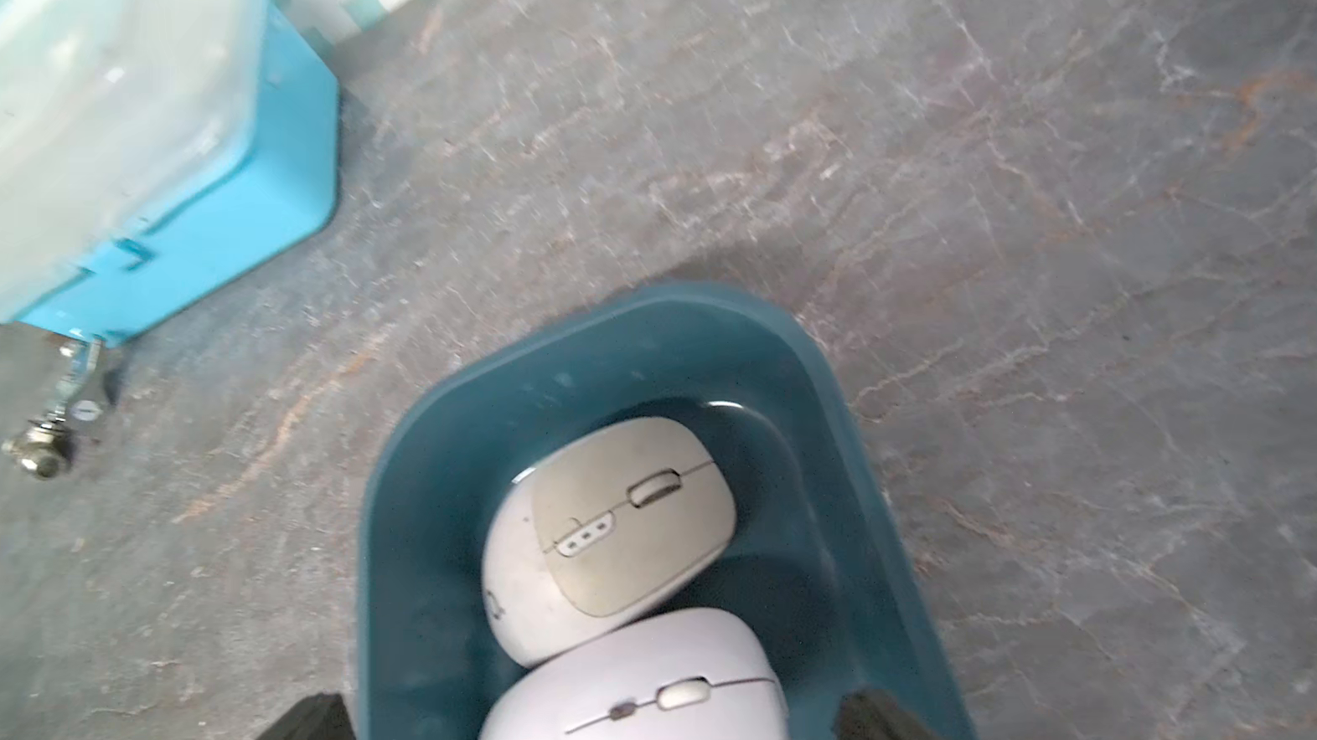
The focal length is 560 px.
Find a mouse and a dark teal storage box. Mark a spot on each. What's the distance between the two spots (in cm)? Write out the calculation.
Mouse: pixel (617, 516), depth ≈ 19.1 cm
Dark teal storage box: pixel (701, 356), depth ≈ 19.9 cm
Difference in the image plane ≈ 6.0 cm
Depth difference = 19.9 - 19.1 = 0.8 cm
Total distance = √(difference in the image plane² + depth difference²) = √(6.0² + 0.8²) = 6.1 cm
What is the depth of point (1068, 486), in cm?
17.3
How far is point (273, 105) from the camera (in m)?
0.342
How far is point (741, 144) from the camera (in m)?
0.262
